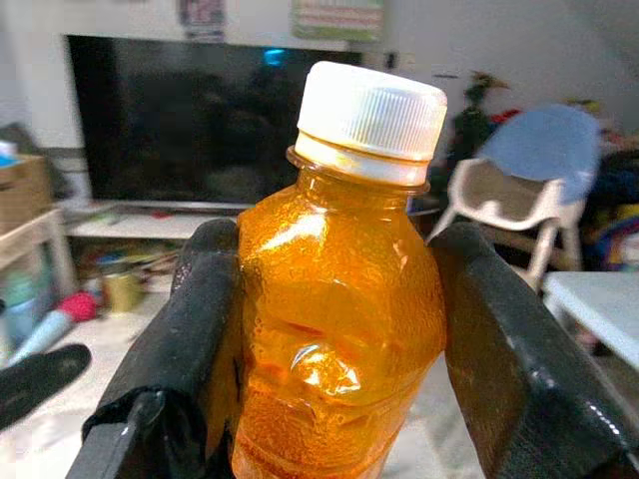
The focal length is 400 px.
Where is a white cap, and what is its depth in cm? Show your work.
Location: (382, 115)
Opposite edges: (302, 107), (436, 141)
Span in the image = sqrt((436 - 302)^2 + (141 - 107)^2) = 138 px
Physical span: about 2.5 cm
Distance = focal length * physical span / span in the image = 400 * 2.5 / 138 = 7.2 cm
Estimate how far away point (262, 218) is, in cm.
8.4
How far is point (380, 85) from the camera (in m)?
0.067
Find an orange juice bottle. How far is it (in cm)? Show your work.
Location: (342, 308)
Opposite edges: (241, 269), (438, 274)
Span in the image = sqrt((438 - 241)^2 + (274 - 269)^2) = 197 px
Physical span: about 4.0 cm
Distance = focal length * physical span / span in the image = 400 * 4.0 / 197 = 8.1 cm
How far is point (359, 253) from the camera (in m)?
0.075
